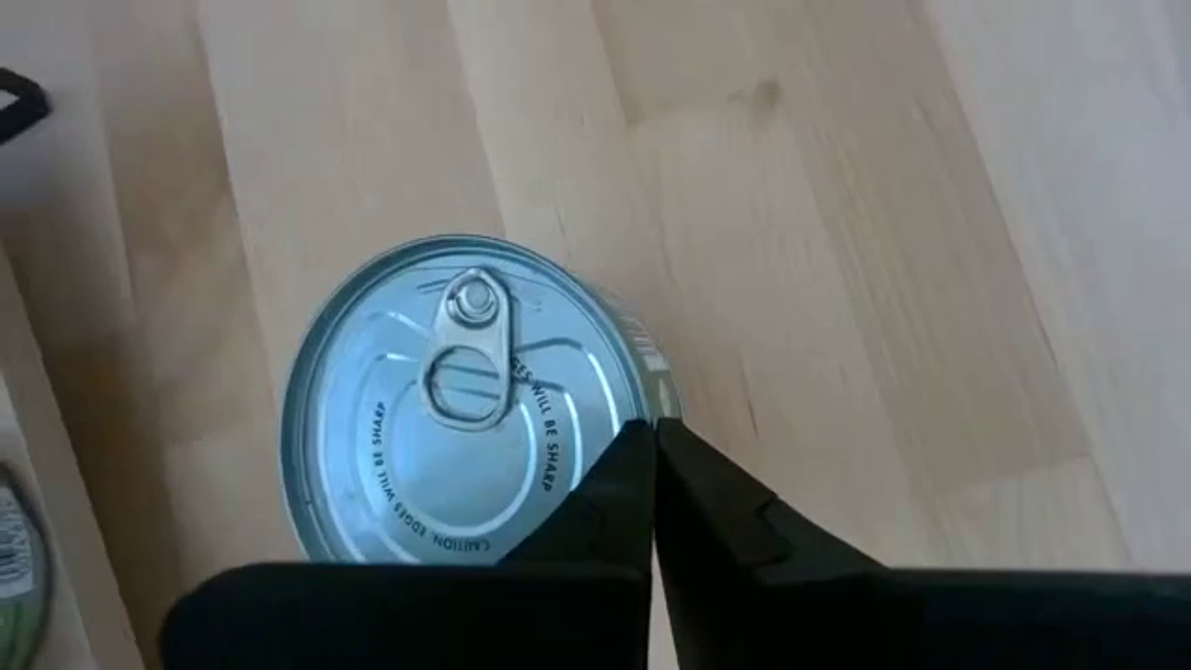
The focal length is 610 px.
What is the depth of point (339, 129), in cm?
20.6
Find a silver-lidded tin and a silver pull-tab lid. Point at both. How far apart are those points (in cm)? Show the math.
Silver-lidded tin: pixel (477, 369), depth ≈ 11.6 cm
Silver pull-tab lid: pixel (473, 317), depth ≈ 11.6 cm
Gap across the image ≈ 1.0 cm
Depth gap = 11.6 − 11.6 = 0.0 cm
Total distance = √(gap across the image² + depth gap²) = √(1.0² + 0.0²) = 1.0 cm
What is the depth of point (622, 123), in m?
0.189
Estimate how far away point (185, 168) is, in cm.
21.6
